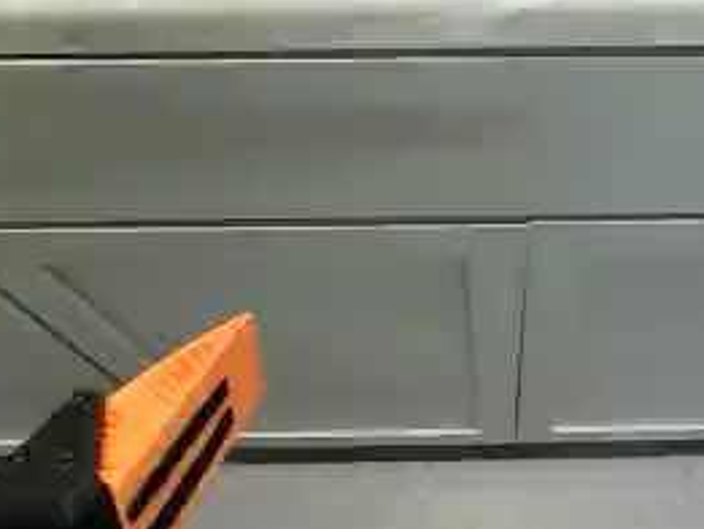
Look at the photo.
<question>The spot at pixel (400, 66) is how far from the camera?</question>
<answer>It's about 351 millimeters away.</answer>
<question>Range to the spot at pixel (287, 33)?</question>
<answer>Estimated at 346 millimeters.</answer>
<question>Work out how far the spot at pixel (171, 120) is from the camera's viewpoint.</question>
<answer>415 millimeters from the camera.</answer>
